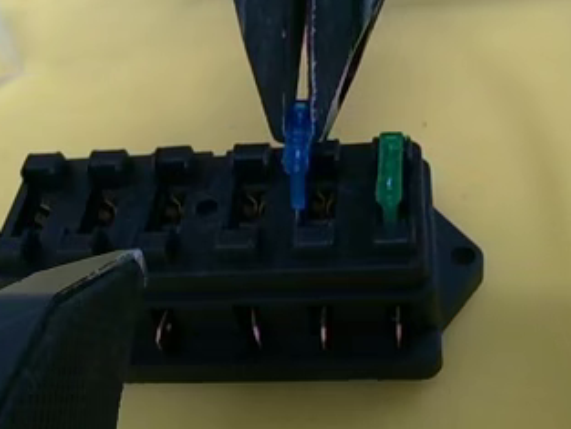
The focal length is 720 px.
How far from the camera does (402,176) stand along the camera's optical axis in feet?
0.45

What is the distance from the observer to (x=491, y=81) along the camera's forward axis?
19.5 cm

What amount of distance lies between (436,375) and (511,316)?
21 millimetres

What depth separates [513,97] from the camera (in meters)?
0.19

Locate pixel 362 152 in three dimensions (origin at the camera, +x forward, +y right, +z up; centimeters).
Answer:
(14.7, 1.6, 1.3)

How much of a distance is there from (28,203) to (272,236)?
0.06 metres

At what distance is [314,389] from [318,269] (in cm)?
3.0

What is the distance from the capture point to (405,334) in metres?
0.14

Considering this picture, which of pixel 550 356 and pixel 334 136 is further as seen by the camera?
pixel 334 136

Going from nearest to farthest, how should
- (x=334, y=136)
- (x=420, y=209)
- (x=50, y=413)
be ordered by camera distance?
(x=50, y=413), (x=420, y=209), (x=334, y=136)

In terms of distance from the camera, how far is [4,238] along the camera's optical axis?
151 mm

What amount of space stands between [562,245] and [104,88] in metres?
0.14

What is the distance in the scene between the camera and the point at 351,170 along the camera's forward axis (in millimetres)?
145

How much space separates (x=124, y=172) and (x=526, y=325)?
0.09 meters

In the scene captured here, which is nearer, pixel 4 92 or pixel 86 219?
pixel 86 219

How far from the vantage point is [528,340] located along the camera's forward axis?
0.14m

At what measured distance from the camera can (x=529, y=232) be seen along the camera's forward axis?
0.528 ft

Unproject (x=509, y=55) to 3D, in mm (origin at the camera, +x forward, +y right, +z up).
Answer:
(201, 63, 45)

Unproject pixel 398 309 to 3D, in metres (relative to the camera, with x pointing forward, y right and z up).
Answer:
(0.136, 0.021, -0.018)

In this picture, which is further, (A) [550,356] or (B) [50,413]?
(A) [550,356]

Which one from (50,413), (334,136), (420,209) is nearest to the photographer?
(50,413)

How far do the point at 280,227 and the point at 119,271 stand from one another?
5.1 cm

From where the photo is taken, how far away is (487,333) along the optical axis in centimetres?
14.8
